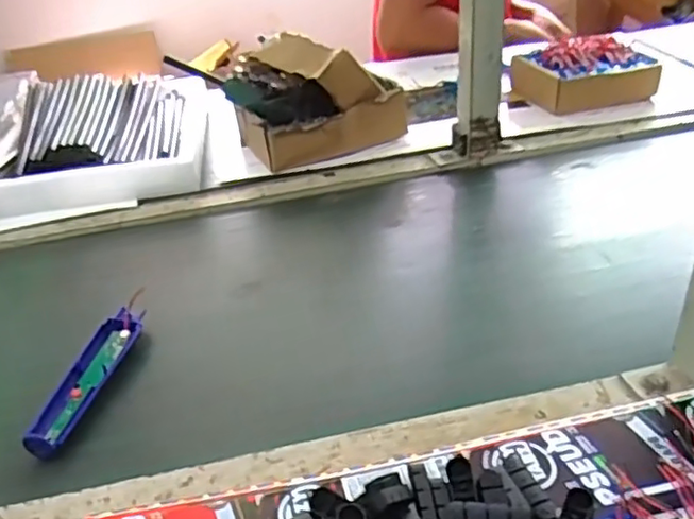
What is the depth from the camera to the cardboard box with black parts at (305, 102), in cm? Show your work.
Edges: (226, 98), (406, 98)
Actual span parallel to the image plane: about 25.3 cm
Span in the image = 406 - 226 = 180 px
Focal length: about 670 px
Distance = focal length * actual span / span in the image = 670 * 25.3 / 180 = 94.2 cm
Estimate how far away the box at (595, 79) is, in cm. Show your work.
Edges: (511, 91), (661, 64)
Actual span parallel to the image plane: about 23.1 cm
Span in the image = sqrt((661 - 511)^2 + (91 - 64)^2) = 152 px
Distance = focal length * actual span / span in the image = 670 * 23.1 / 152 = 101.8 cm
